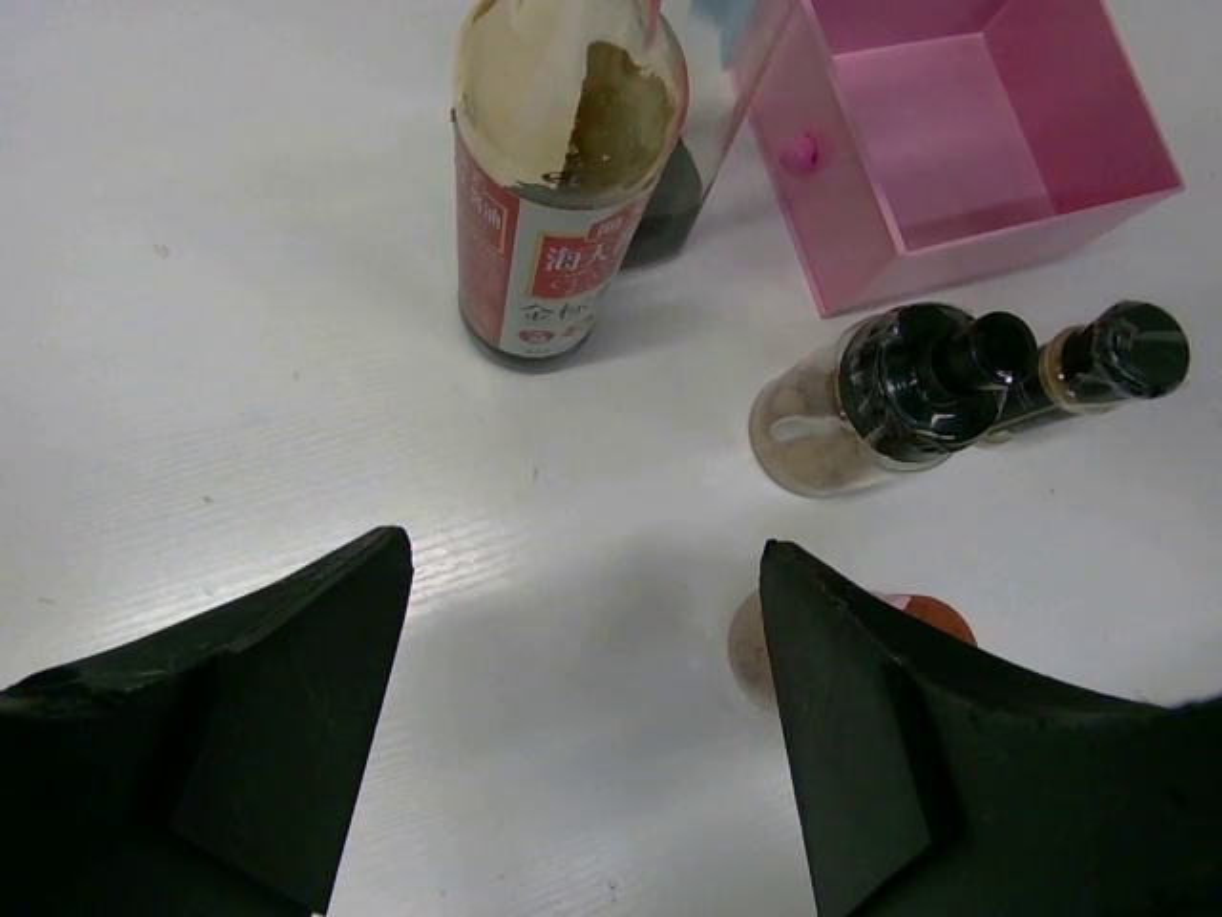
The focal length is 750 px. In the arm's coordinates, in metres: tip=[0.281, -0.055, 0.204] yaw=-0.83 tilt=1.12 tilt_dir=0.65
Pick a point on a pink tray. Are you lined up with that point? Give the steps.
Pink tray: pixel (948, 142)
Where the gripper would land, going straight down: (517, 600)
Offset right in the image ≈ 0.233 m
Offset up in the image ≈ 0.261 m
Image right, in the arm's axes = (cos(yaw), sin(yaw)) = (cos(-0.83), sin(-0.83)) = (0.675, -0.738)
Image up, in the arm's axes = (-sin(yaw), cos(yaw)) = (0.738, 0.675)
Move = offset right * image right + offset up * image up = 0.233 * (0.675, -0.738) + 0.261 * (0.738, 0.675) = (0.350, 0.004) m
Target = tip + move = (0.281, -0.055) + (0.350, 0.004) = (0.631, -0.051) m
Length of the move = sqrt(0.350^2 + 0.004^2) = 0.350 m
Lined up (within 0.02 m)? 0.350 >= 0.02, so no
